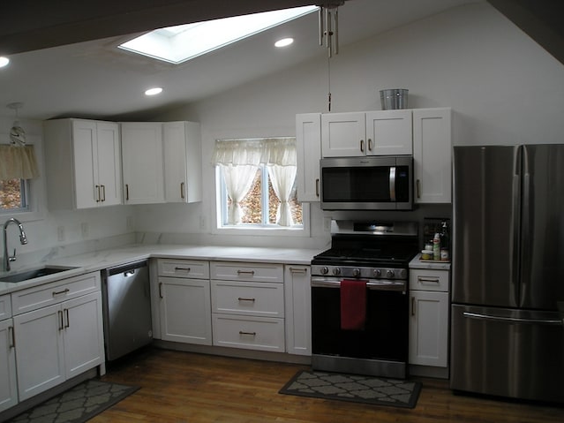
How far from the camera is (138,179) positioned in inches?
195

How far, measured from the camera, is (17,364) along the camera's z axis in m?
3.53

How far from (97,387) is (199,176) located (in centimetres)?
207

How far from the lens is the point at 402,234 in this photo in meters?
4.44

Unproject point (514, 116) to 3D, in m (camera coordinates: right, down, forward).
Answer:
(1.79, -0.74, 4.20)

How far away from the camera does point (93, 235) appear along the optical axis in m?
4.99

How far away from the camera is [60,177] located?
442 centimetres

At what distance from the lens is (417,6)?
4.01 m

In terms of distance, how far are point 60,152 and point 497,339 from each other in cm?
360

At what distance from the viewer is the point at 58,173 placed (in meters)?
4.42

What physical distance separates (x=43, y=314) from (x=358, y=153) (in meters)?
2.59

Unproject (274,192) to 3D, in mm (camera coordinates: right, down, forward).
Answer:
(-75, -182, 5094)

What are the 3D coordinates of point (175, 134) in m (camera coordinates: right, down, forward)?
(-0.97, -0.70, 4.95)

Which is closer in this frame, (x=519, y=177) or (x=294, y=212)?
(x=519, y=177)

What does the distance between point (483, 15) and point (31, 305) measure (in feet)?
12.9

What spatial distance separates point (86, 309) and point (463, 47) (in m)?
3.56

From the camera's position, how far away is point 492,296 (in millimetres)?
3708

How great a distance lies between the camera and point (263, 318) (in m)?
4.49

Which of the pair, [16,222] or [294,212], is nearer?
[16,222]

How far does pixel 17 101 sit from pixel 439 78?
3.20 metres

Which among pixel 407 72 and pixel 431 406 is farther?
pixel 407 72
